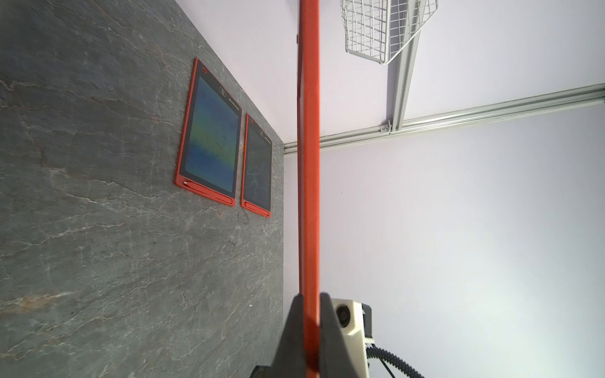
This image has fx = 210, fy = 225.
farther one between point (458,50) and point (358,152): point (358,152)
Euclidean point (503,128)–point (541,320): 498 mm
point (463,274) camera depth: 590 mm
